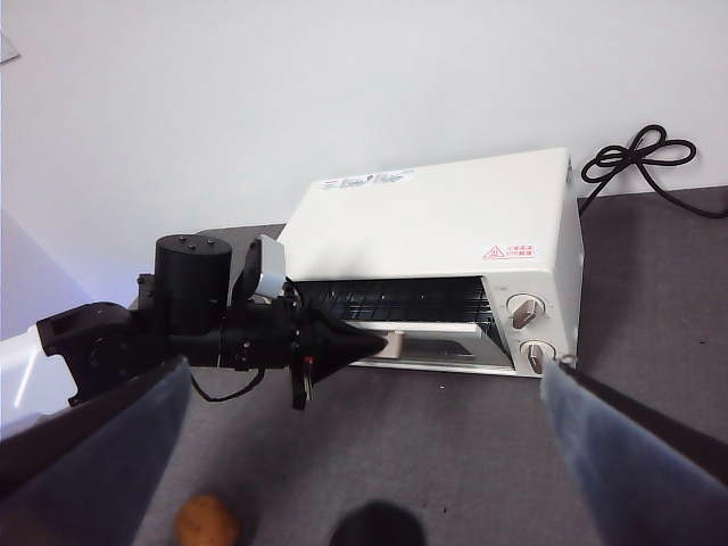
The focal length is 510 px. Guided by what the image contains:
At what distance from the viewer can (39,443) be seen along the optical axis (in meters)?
0.08

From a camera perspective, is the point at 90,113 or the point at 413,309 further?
the point at 90,113

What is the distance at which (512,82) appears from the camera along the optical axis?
2.473ft

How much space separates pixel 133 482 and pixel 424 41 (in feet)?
2.50

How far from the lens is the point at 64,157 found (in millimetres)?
1183

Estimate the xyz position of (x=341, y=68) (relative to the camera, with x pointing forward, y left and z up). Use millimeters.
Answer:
(821, 50, 323)

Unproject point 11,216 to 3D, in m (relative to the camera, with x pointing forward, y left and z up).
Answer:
(1.424, 1.000, 0.151)

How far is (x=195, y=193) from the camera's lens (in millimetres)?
1141

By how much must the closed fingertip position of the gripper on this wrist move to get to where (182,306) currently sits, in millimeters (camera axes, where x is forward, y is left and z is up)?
(283, 154, -3)

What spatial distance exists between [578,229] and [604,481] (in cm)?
59.5

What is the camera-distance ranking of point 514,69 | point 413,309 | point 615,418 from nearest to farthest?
point 615,418
point 413,309
point 514,69

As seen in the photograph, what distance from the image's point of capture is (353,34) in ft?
2.55

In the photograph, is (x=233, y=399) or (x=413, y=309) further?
(x=233, y=399)

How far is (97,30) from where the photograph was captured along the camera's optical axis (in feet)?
2.98

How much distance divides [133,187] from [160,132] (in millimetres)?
209

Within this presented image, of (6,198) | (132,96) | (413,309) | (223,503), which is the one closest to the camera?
(413,309)

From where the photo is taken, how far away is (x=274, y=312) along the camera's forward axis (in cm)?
45.7

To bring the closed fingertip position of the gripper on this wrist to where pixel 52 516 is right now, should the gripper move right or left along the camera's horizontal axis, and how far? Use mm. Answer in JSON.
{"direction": "left", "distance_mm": 50}

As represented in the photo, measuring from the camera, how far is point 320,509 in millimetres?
606

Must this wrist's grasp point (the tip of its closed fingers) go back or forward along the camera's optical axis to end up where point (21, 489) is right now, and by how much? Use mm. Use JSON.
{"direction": "back", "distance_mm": 61}

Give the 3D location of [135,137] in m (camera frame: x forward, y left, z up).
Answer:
(1.069, 0.492, 0.278)

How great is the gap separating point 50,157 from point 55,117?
0.465ft

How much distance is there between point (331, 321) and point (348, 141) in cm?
51.9

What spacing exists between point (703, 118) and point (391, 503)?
65.3 cm

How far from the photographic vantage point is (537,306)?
1.687 ft

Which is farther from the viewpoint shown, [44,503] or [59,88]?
[59,88]

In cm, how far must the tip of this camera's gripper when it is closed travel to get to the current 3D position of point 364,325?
38.3
